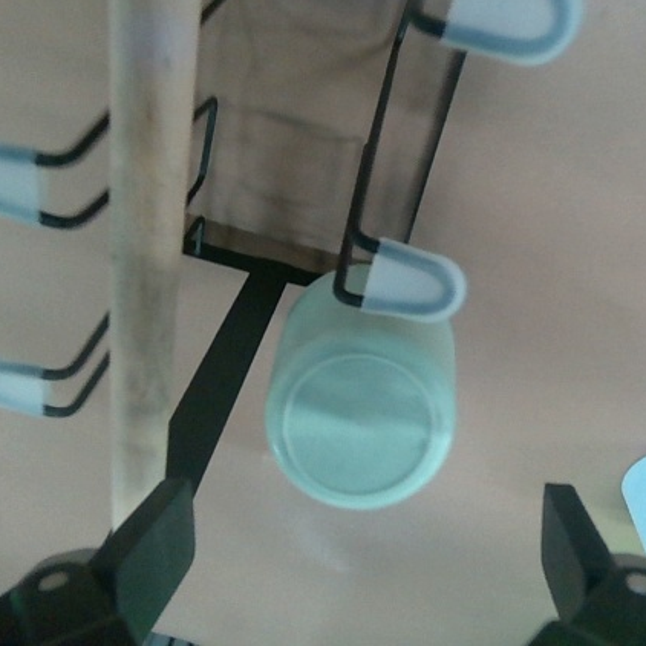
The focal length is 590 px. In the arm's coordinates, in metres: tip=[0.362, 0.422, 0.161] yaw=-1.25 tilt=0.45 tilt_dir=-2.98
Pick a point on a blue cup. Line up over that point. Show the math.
Blue cup: at (360, 397)
Going straight down, the gripper lands at: (391, 375)
Gap right in the picture: about -0.011 m
Gap up in the picture: about -0.008 m
Picture right, in the arm's axes = (cos(yaw), sin(yaw)) = (cos(-1.25), sin(-1.25)) = (0.315, -0.949)
Picture up, in the arm's axes = (-sin(yaw), cos(yaw)) = (0.949, 0.315)
Move = gap right * picture right + gap up * picture up = -0.011 * (0.315, -0.949) + (-0.008) * (0.949, 0.315) = (-0.011, 0.008) m
Goal = tip + move = (0.362, 0.422) + (-0.011, 0.008) = (0.351, 0.430) m
Distance to move = sqrt((-0.011)^2 + 0.008^2) = 0.014 m
Lined up before moving (within 0.02 m)? 0.014 < 0.02, so yes
